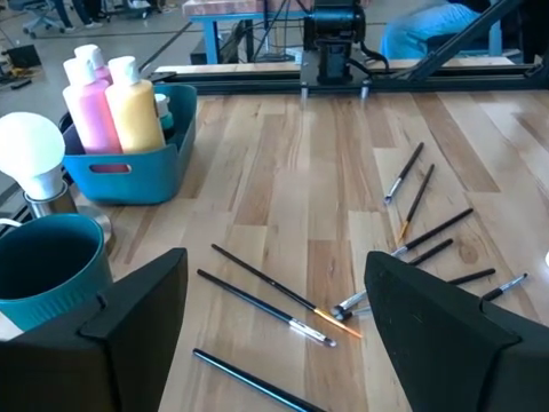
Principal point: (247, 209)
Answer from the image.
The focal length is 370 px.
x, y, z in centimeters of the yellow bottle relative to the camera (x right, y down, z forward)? -11.9, -11.1, 38.1
